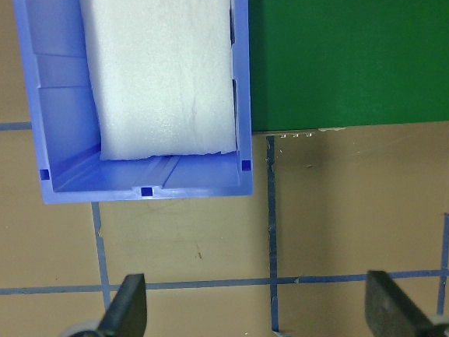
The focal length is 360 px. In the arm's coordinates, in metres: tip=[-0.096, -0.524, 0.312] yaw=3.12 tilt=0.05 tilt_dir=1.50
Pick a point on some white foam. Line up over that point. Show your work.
White foam: at (156, 18)
Going straight down, the gripper lands at: (239, 182)
Error right in the picture ≈ -0.090 m
Error up in the picture ≈ 0.168 m
Picture right, in the arm's axes = (cos(yaw), sin(yaw)) = (cos(3.12), sin(3.12)) = (-1.000, 0.022)
Picture up, in the arm's axes = (-sin(yaw), cos(yaw)) = (-0.022, -1.000)
Move = error right × picture right + error up × picture up = -0.090 × (-1.000, 0.022) + 0.168 × (-0.022, -1.000) = (0.086, -0.170) m
New position = tip + move = (-0.096, -0.524) + (0.086, -0.170) = (-0.010, -0.694) m
Length of the move = √(0.086² + (-0.170)²) = 0.191 m
Lined up already (within 0.02 m)? 0.191 ≥ 0.02, so no
